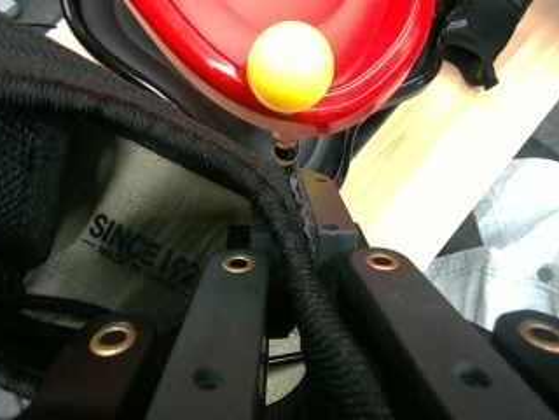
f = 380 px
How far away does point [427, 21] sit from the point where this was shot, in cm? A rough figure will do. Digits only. 17
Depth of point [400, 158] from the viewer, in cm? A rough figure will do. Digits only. 49
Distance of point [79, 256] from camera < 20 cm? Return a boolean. True
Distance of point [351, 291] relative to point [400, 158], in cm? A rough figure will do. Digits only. 44
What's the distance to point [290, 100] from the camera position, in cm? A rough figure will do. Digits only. 13
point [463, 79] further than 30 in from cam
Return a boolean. False
